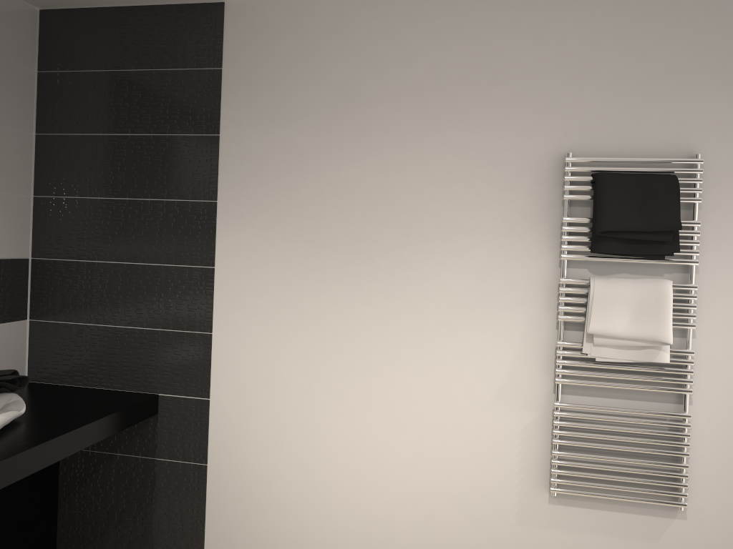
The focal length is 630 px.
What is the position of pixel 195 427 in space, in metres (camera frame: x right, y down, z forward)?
(-0.73, 0.74, 2.70)

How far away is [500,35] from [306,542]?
217cm

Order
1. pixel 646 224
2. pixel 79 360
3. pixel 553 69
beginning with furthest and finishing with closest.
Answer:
pixel 79 360 > pixel 553 69 > pixel 646 224

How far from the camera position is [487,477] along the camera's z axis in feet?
8.06

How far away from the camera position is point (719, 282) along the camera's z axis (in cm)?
228

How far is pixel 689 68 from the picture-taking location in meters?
2.30

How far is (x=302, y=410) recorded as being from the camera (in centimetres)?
261

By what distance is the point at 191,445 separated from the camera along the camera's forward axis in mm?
2706

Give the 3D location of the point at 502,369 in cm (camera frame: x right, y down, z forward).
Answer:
(52, 45, 244)

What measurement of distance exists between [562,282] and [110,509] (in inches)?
85.0

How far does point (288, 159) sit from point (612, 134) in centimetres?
126

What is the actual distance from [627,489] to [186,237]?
1.99 m

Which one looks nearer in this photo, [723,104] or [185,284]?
[723,104]

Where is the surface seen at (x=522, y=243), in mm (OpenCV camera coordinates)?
(597, -39, 2423)

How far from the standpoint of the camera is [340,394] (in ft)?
8.45

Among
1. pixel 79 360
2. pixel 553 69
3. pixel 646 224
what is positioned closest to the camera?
pixel 646 224

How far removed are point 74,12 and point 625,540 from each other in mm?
3140

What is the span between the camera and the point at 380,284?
254 centimetres

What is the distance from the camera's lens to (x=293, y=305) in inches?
103

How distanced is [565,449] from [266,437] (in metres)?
1.19

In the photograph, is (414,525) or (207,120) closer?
(414,525)

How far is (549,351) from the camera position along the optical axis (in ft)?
7.89
